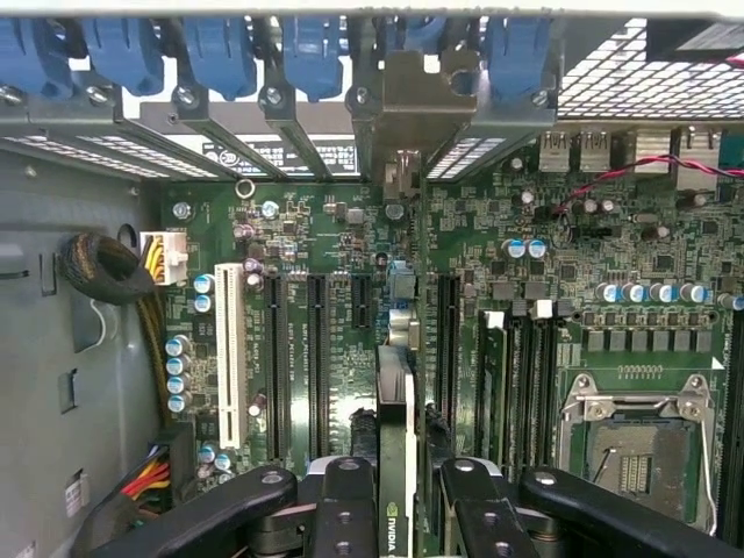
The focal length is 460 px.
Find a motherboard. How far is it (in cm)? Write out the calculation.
Position in the image: (566, 334)
Endpoints: (167, 302), (730, 346)
Size in pixels = √((730 − 167)² + (346 − 302)²) = 565 px
True size ≈ 27.3 cm
Distance = focal length × true size / size in pixels = 460 × 27.3 / 565 = 22.2 cm
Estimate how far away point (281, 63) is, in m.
0.10
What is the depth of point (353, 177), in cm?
20.9
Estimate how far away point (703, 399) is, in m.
0.22
